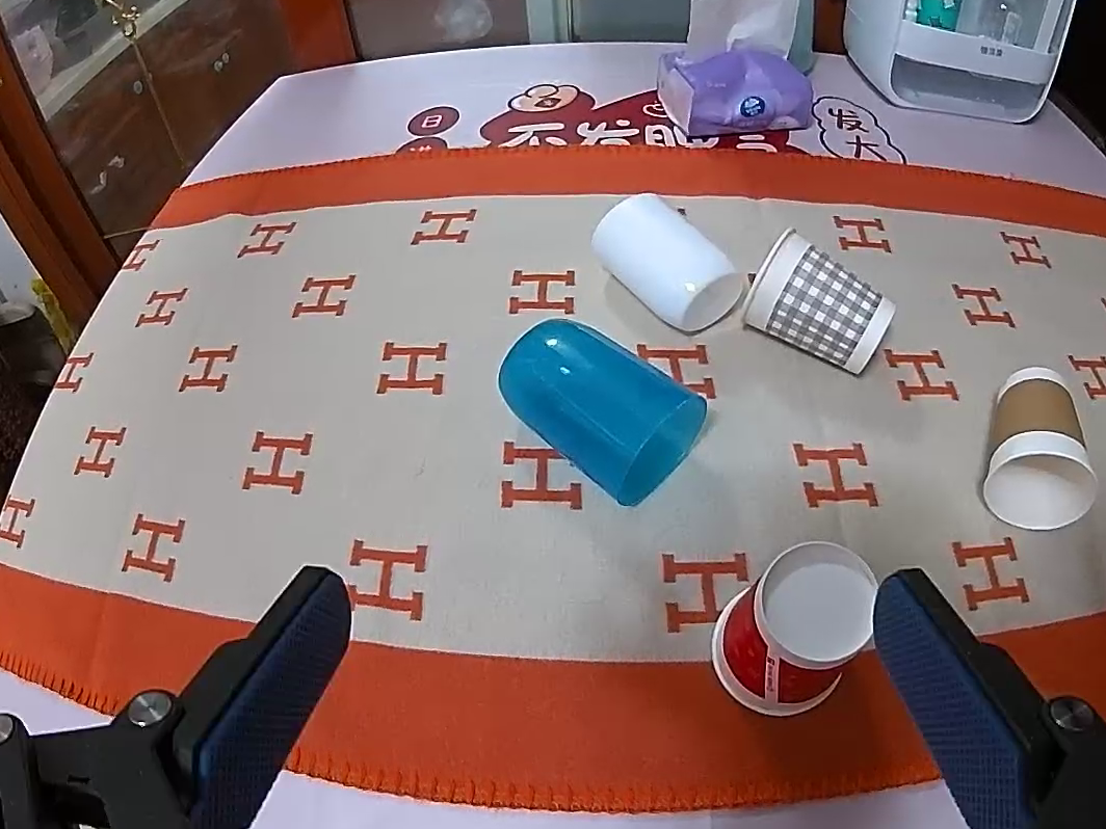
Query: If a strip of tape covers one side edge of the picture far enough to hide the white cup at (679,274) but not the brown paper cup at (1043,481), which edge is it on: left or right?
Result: left
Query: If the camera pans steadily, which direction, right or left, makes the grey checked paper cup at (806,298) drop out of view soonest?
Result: left
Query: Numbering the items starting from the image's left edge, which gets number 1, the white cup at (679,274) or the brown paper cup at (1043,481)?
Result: the white cup
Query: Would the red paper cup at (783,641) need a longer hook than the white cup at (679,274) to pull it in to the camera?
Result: no
